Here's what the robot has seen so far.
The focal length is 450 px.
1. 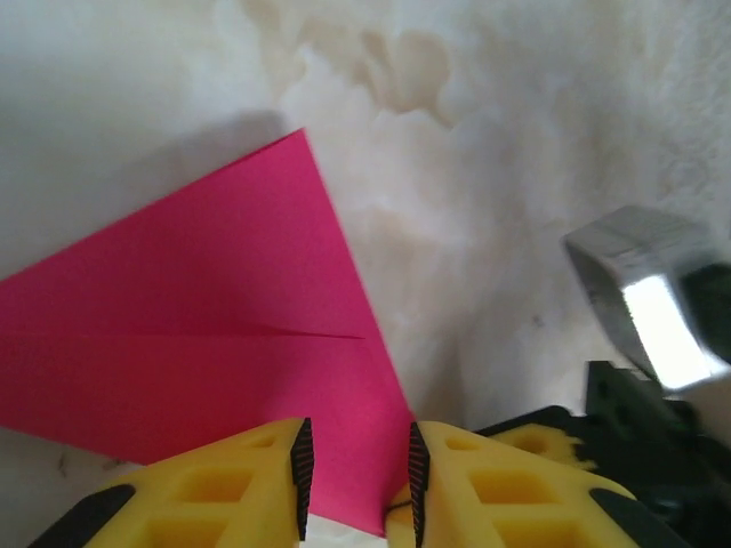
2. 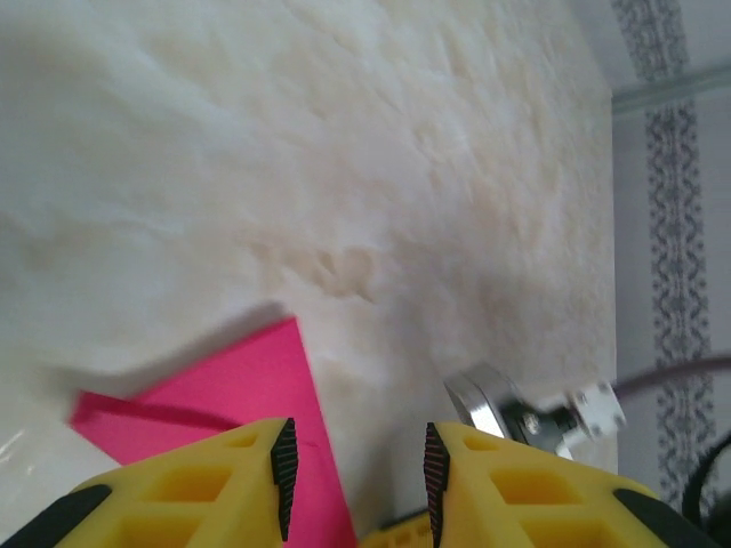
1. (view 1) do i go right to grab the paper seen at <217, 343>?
no
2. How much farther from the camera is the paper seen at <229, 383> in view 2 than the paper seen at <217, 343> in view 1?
6.6 cm
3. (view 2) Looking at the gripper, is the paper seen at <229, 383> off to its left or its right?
left
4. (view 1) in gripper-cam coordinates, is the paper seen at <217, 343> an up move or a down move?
up
